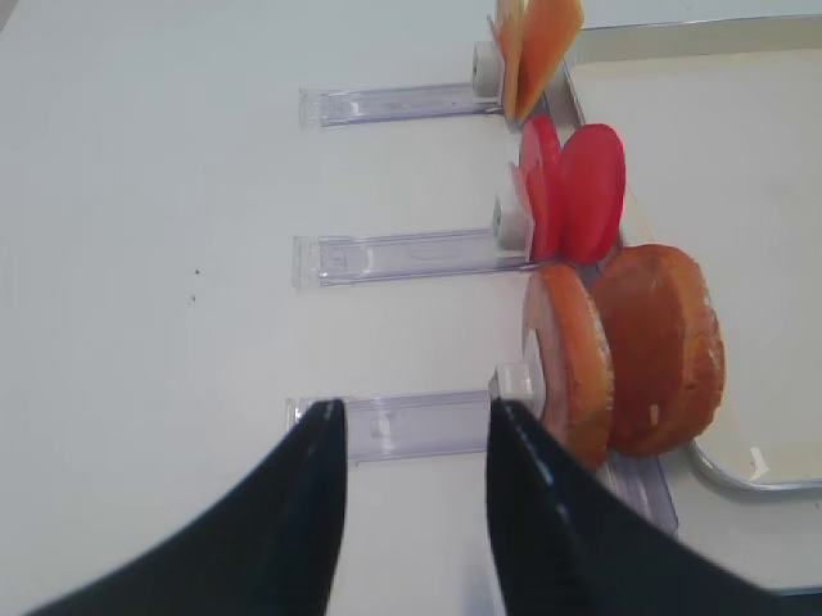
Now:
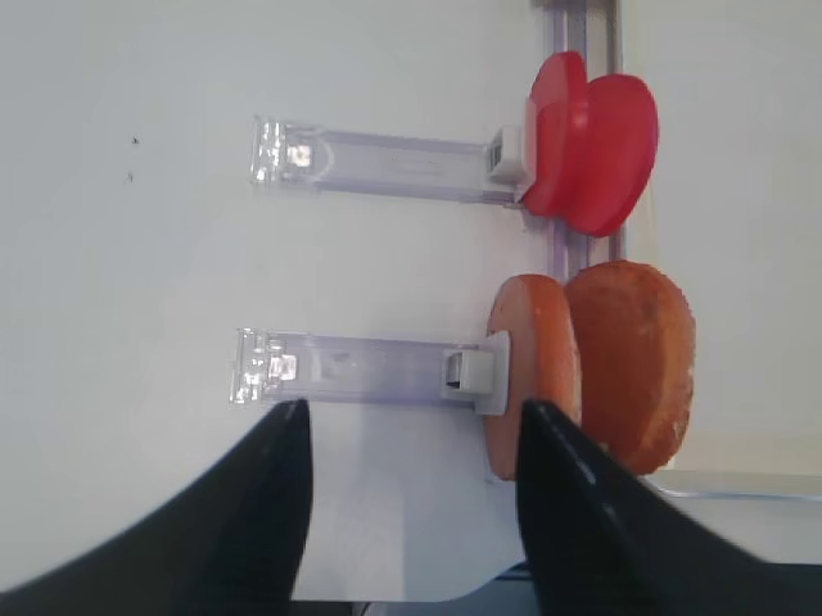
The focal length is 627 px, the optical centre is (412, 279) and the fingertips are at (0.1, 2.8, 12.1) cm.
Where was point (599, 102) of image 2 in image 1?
[571, 149]
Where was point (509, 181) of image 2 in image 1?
[517, 245]
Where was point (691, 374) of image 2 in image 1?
[709, 304]
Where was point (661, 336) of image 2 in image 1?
[668, 277]
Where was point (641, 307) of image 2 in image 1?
[646, 268]
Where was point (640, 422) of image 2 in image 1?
[675, 361]
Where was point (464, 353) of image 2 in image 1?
[503, 368]
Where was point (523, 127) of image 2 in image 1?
[514, 189]
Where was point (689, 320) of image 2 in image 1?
[691, 263]
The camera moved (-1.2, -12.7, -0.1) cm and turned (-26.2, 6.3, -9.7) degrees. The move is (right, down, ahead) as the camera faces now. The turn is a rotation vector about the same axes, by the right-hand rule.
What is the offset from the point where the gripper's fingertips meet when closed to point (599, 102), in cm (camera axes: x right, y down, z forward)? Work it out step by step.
Match in image 1: (571, 149)
Lens distortion: small
With the camera's turn undone = (571, 149) rotated by (26.2, -6.3, 9.7) degrees = (576, -166)
Parallax in y = -166 − 102 = -268 px
Pixels from centre = -166 − 279 = -445 px
Depth = (focal length × move down − pixels from centre × move ahead) ÷ parallax = (627 × (-12.7) − (-445) × (-0.1)) ÷ (-268) = (-7962.9 − 44.5) ÷ (-268) = -8007.4 ÷ (-268) = 29.9 cm
Right of the camera = (x − centre x) × depth ÷ focal length = (599 − 412) × 29.9 ÷ 627 = 8.9 cm
Down from the camera = (y − centre y) × depth ÷ focal length = (102 − 279) × 29.9 ÷ 627 = -8.4 cm
From the fingertips = (right, down, depth) − fingertips = (8.9, -8.4, 29.9) − (0.1, 2.8, 12.1) = (8.8, -11.2, 17.8) cm
Between the fingers? no
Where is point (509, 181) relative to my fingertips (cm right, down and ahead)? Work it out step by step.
Match in image 1: (517, 245)
Lens distortion: small
With the camera's turn undone = (517, 245) rotated by (26.2, -6.3, 9.7) degrees = (487, -53)
Parallax in y = -53 − 181 = -234 px
Pixels from centre = -53 − 279 = -332 px
Depth = (focal length × move down − pixels from centre × move ahead) ÷ parallax = (627 × (-12.7) − (-332) × (-0.1)) ÷ (-234) = (-7962.9 − 33.2) ÷ (-234) = -7996.1 ÷ (-234) = 34.2 cm
Right of the camera = (x − centre x) × depth ÷ focal length = (509 − 412) × 34.2 ÷ 627 = 5.3 cm
Down from the camera = (y − centre y) × depth ÷ focal length = (181 − 279) × 34.2 ÷ 627 = -5.3 cm
From the fingertips = (right, down, depth) − fingertips = (5.3, -5.3, 34.2) − (0.1, 2.8, 12.1) = (5.2, -8.1, 22.1) cm
Between the fingers? no
